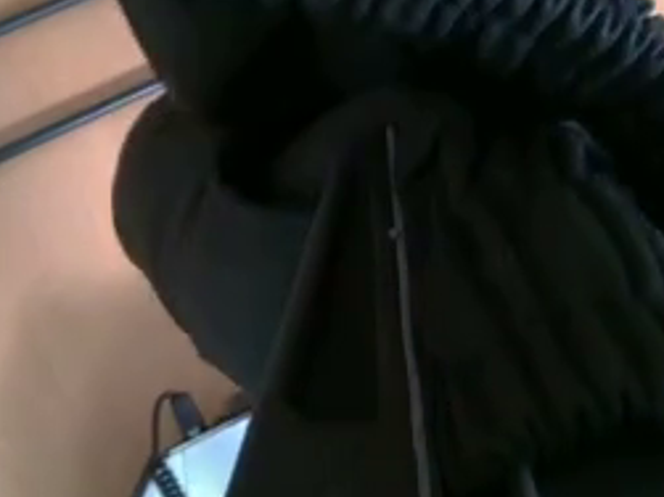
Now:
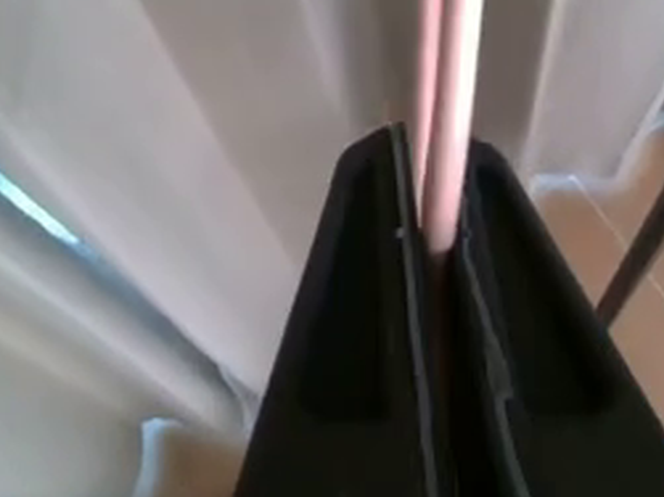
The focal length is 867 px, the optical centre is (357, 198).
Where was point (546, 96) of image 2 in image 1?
out of view
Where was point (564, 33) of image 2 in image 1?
out of view
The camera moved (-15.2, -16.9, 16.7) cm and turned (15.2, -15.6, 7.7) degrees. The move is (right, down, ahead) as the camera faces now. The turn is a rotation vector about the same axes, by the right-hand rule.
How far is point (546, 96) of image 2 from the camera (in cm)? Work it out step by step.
In image 1: out of view, so can't triangulate
Depth ≈ 103.5 cm
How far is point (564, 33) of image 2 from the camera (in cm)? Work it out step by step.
In image 1: out of view, so can't triangulate
Depth ≈ 91.8 cm
